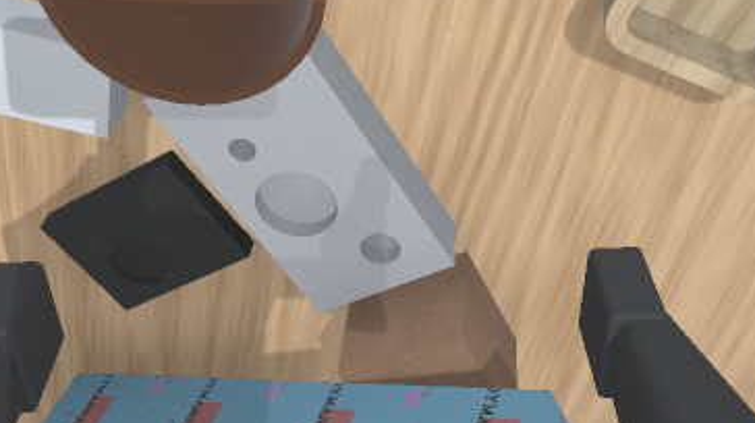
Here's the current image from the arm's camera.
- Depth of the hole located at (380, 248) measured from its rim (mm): 8
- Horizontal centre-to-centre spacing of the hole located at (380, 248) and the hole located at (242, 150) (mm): 67
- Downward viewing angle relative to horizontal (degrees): 50
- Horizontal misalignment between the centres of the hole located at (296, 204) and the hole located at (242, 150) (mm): 31
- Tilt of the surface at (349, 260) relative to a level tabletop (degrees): 1
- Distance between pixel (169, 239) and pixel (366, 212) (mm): 92
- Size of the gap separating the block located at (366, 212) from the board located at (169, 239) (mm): 19
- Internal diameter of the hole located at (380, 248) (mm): 16
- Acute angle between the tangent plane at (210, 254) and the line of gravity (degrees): 90
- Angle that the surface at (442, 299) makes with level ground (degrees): 90
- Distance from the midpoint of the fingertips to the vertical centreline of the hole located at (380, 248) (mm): 137
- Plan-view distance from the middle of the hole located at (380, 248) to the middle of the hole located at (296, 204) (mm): 37
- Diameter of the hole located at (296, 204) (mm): 32
